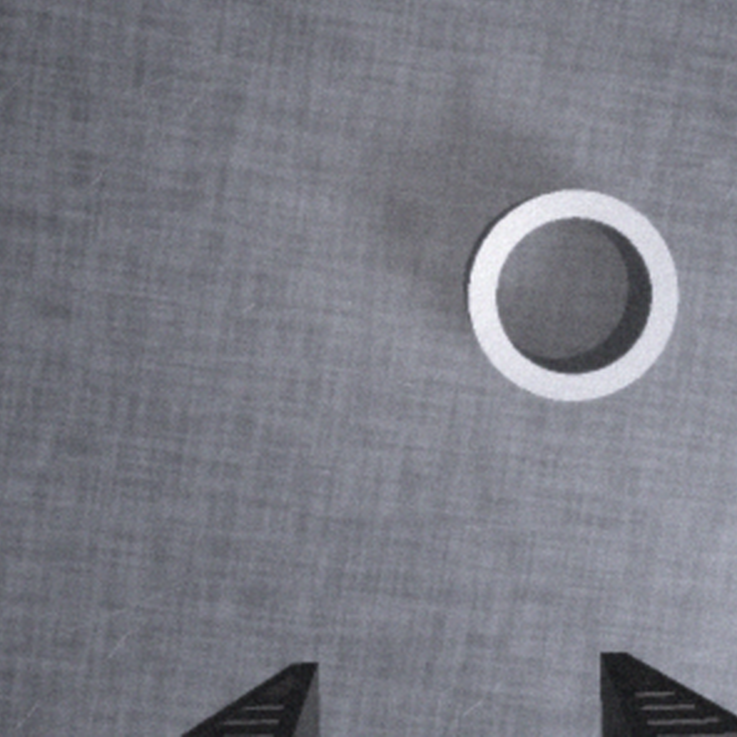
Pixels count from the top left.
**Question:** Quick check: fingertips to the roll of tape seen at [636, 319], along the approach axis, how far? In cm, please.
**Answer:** About 31.8 cm, forward only.

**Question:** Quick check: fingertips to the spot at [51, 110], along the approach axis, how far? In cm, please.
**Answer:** About 33.2 cm, forward only.

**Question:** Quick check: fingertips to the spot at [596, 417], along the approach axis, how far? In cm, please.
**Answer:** About 34.6 cm, forward only.

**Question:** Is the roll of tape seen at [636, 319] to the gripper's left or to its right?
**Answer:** Right for the roll of tape seen at [636, 319].

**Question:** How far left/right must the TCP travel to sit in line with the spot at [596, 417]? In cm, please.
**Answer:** Best guess: 7.7 cm to the right.

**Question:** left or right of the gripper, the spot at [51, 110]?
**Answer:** From what I can see, left.

